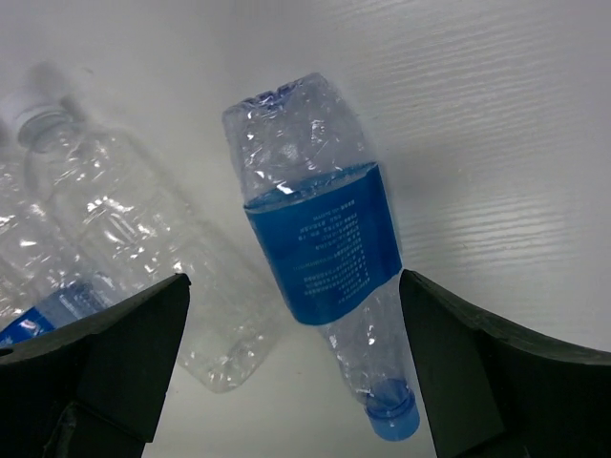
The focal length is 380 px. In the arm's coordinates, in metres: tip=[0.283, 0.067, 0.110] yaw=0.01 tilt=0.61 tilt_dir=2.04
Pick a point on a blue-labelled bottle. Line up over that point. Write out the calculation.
Blue-labelled bottle: at (306, 167)
Going straight down, the gripper lands at: (315, 252)
Offset right in the image ≈ -0.008 m
Offset up in the image ≈ 0.036 m
Image right, in the arm's axes = (cos(yaw), sin(yaw)) = (cos(0.01), sin(0.01)) = (1.000, 0.010)
Image up, in the arm's axes = (-sin(yaw), cos(yaw)) = (-0.010, 1.000)
Move = offset right × image right + offset up × image up = -0.008 × (1.000, 0.010) + 0.036 × (-0.010, 1.000) = (-0.008, 0.036) m
New position = tip + move = (0.283, 0.067) + (-0.008, 0.036) = (0.275, 0.103) m
Distance to move = √((-0.008)² + 0.036²) = 0.037 m
Already lined up (within 0.02 m)? 0.037 ≥ 0.02, so no
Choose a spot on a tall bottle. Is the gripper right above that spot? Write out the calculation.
Tall bottle: at (113, 202)
Going straight down, the gripper lands at: (315, 252)
Offset right in the image ≈ -0.157 m
Offset up in the image ≈ 0.003 m
Image right, in the arm's axes = (cos(yaw), sin(yaw)) = (cos(0.01), sin(0.01)) = (1.000, 0.010)
Image up, in the arm's axes = (-sin(yaw), cos(yaw)) = (-0.010, 1.000)
Move = offset right × image right + offset up × image up = -0.157 × (1.000, 0.010) + 0.003 × (-0.010, 1.000) = (-0.157, 0.001) m
New position = tip + move = (0.283, 0.067) + (-0.157, 0.001) = (0.126, 0.068) m
Distance to move = √((-0.157)² + 0.001²) = 0.157 m
Lined up (within 0.02 m)? 0.157 ≥ 0.02, so no
